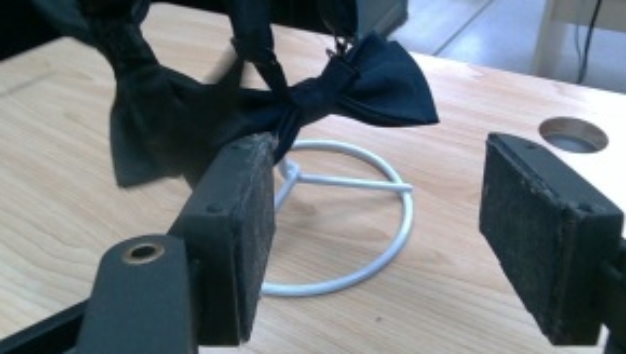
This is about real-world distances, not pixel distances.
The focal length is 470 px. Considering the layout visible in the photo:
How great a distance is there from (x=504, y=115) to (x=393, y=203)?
142mm

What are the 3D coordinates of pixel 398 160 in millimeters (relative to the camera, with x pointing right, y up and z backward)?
(62, 12, -334)

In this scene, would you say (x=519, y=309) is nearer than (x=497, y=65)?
Yes

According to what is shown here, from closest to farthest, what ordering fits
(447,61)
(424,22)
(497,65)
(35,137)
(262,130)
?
(262,130) → (35,137) → (447,61) → (497,65) → (424,22)

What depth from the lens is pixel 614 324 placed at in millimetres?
68

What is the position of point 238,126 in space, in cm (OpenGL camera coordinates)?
(-2.9, 2.0, -18.6)

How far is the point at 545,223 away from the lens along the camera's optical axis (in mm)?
75

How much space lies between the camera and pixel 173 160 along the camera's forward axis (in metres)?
0.18

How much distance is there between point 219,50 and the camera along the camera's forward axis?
19.80 inches

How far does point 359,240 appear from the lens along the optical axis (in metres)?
0.28

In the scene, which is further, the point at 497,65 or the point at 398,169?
the point at 497,65

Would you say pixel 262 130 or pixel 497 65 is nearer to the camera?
pixel 262 130

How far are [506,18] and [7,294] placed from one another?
7.839ft

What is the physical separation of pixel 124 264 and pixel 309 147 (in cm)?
28.6

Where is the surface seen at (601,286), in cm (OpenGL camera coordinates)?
(4.4, -1.7, -7.0)

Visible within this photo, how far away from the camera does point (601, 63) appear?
1.80 metres

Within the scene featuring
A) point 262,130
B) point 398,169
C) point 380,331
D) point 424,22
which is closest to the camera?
point 262,130

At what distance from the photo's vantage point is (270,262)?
27.1 cm

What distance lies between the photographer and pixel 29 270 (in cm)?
27.9

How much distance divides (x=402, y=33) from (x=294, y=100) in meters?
2.09

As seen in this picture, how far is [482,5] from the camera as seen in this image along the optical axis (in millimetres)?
2346

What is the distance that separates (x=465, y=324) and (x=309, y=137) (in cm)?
18.5

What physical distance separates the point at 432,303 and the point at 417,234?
0.05 meters
